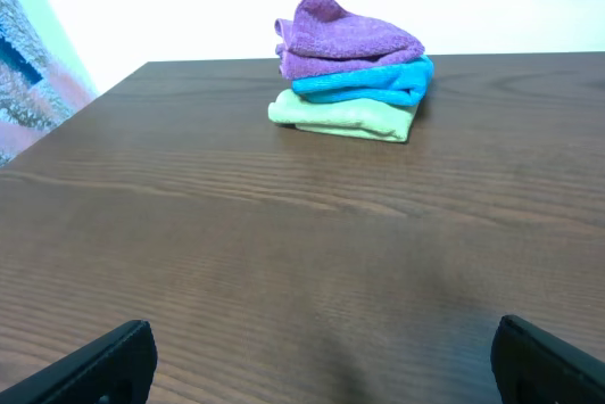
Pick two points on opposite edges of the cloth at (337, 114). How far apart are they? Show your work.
Real size ≈ 16.1 cm
Edges: (268, 106), (409, 124)
Apparent size = √((409 − 268)² + (124 − 106)²) = 142 px
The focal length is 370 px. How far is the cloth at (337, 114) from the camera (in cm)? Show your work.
Depth = focal length × real size ÷ apparent size = 370 × 16.1 ÷ 142 = 42.0 cm
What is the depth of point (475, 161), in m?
0.357
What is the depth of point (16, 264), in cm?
33.2
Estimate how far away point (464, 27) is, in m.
0.543
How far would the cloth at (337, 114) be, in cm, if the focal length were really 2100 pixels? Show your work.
Depth = focal length × real size ÷ apparent size = 2100 × 16.1 ÷ 142 = 238.1 cm
